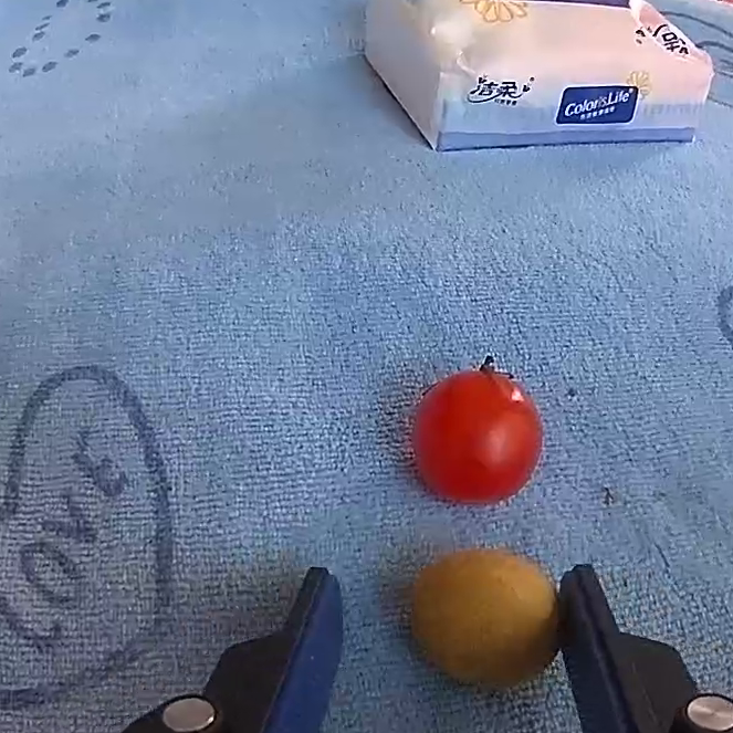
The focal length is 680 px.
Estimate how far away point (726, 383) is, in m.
0.17
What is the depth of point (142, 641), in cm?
11.4
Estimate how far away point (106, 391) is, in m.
0.15
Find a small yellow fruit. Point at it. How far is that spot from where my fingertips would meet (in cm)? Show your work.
Where the fingertips would meet: at (448, 588), depth ~ 13.1 cm
Small yellow fruit: at (484, 607), depth ~ 11.1 cm
Ahead = object depth - fingertip depth = 11.1 - 13.1 = -2.0 cm
Right of the fingertips ~ 0.6 cm
Down from the fingertips ~ -0.2 cm
Distance = sqrt(ahead**2 + right**2 + down**2) = sqrt((-2.0)**2 + 0.6**2 + (-0.2)**2) = 2.1 cm
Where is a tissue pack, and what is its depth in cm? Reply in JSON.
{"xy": [540, 43], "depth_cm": 21.5}
